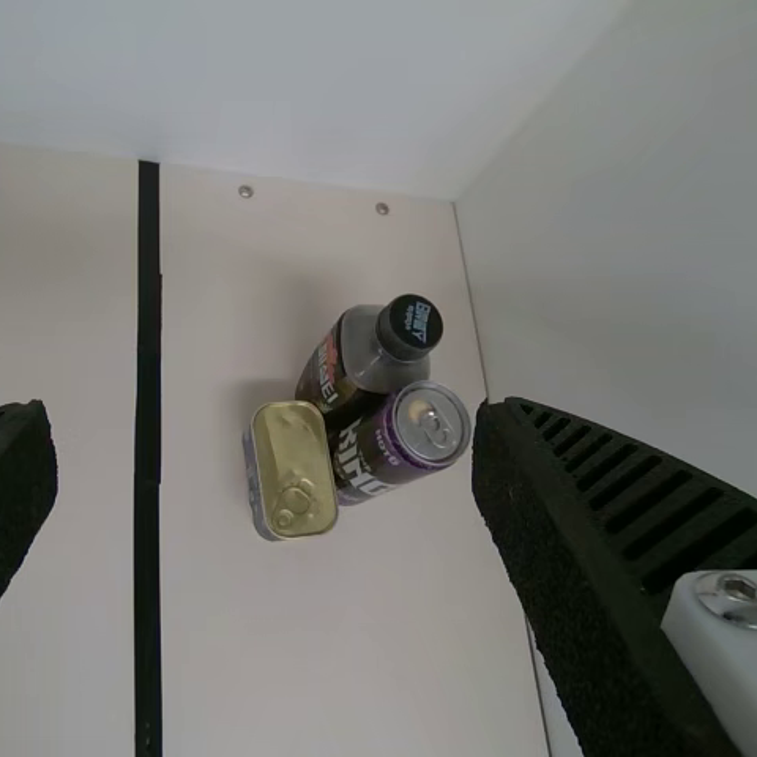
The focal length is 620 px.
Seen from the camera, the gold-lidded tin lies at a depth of 448 millimetres.
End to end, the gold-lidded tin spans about 97 millimetres.
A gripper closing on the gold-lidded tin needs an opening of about 61 millimetres.
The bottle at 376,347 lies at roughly 403 millimetres from the camera.
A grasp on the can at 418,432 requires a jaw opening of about 51 millimetres.
